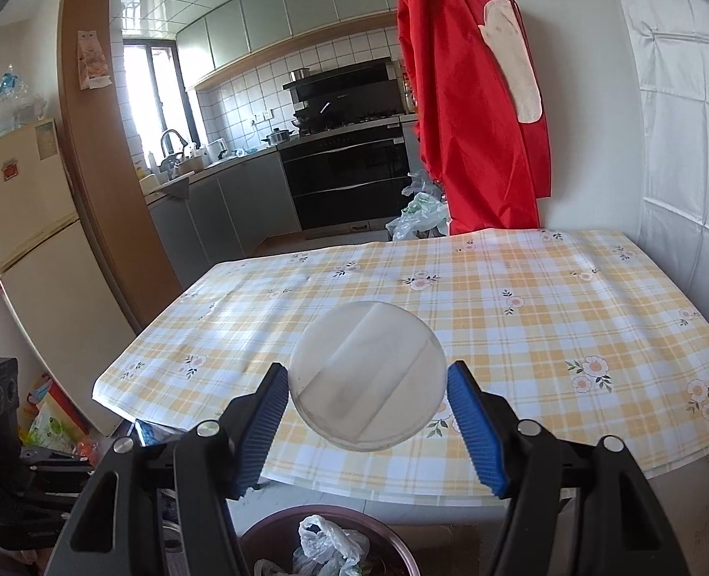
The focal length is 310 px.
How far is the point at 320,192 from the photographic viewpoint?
7.145 feet

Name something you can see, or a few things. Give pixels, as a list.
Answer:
- clear round cup (366, 374)

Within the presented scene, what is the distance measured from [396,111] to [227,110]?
163.8 cm

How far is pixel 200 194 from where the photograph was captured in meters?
1.695

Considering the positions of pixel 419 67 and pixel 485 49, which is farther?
pixel 419 67

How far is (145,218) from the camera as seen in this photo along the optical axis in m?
1.199

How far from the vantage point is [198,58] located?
1911mm

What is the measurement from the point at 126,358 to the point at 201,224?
1.329m

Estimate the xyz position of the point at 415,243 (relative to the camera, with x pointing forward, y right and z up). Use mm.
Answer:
(713, 143, 104)

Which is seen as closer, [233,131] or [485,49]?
[485,49]

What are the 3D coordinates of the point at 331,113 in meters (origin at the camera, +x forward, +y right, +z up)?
(2.097, -0.191, 1.340)

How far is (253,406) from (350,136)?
2099 millimetres

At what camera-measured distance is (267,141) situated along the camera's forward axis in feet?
7.831

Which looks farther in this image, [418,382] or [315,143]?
[315,143]

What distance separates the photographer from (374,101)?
2098mm

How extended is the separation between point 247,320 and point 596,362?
60.1cm

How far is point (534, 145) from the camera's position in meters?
0.503

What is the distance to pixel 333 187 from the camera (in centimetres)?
213.3
